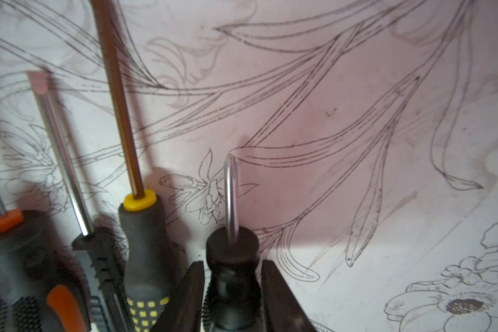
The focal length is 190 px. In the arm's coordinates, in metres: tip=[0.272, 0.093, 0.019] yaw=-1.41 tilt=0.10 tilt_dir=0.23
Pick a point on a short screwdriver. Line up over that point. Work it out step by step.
Short screwdriver: at (232, 244)
Going straight down, the gripper lands at: (233, 273)
Error right in the picture ≈ 0.000 m
Error up in the picture ≈ 0.017 m
Picture right, in the arm's axes = (cos(yaw), sin(yaw)) = (cos(-1.41), sin(-1.41)) = (0.160, -0.987)
Picture up, in the arm's axes = (-sin(yaw), cos(yaw)) = (0.987, 0.160)
Move = error right × picture right + error up × picture up = 0.000 × (0.160, -0.987) + 0.017 × (0.987, 0.160) = (0.017, 0.003) m
Target = tip + move = (0.272, 0.093) + (0.017, 0.003) = (0.289, 0.096) m
Length of the move = √(0.017² + 0.003²) = 0.017 m
Lined up already (within 0.02 m)? 0.017 < 0.02, so yes
